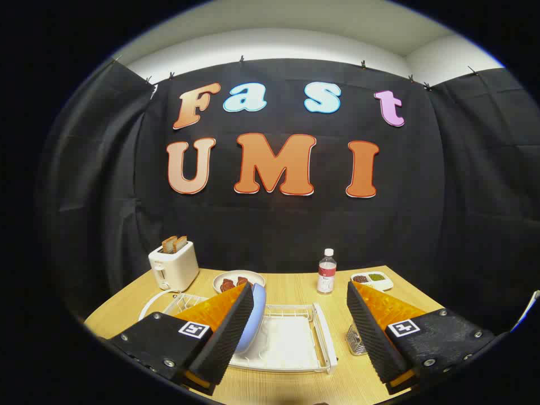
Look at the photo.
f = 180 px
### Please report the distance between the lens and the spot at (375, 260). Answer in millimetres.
Approx. 756 mm.

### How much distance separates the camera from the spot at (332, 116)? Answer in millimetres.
Approx. 728 mm.

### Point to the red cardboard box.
There isn't a red cardboard box in this view.

